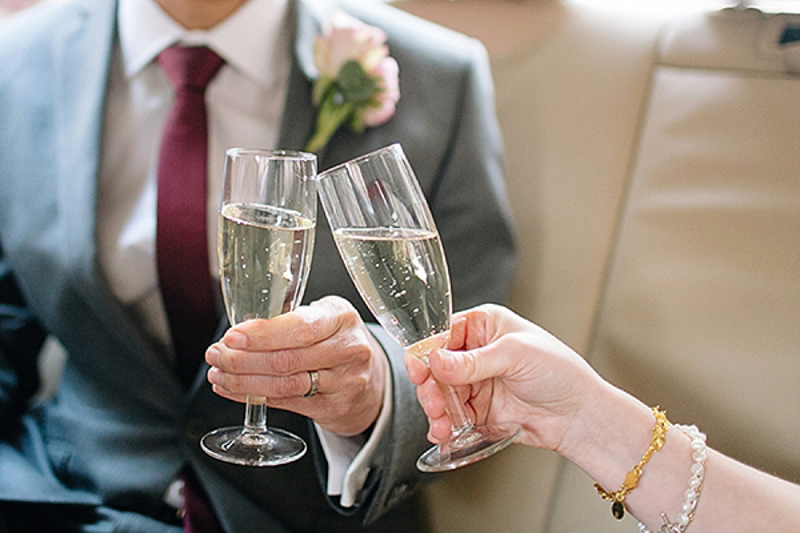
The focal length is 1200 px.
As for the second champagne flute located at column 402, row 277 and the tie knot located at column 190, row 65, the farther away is the tie knot.
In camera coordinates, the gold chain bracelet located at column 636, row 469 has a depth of 785 mm.
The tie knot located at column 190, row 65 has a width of 37 mm.
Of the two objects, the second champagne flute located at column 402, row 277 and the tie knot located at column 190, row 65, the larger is the second champagne flute.
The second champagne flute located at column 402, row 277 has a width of 54 mm.
